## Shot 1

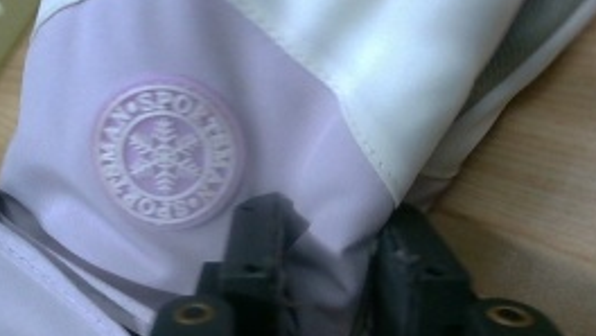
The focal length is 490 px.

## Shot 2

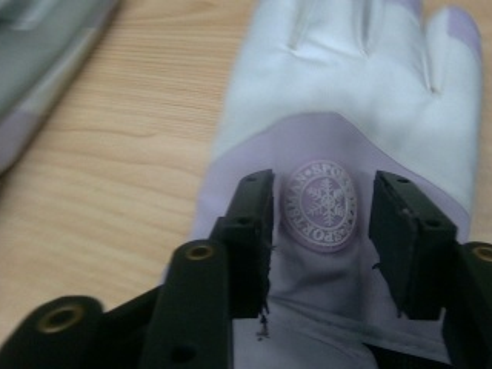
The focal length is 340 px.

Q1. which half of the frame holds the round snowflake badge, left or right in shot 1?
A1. Left.

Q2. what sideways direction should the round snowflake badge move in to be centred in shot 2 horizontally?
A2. Left.

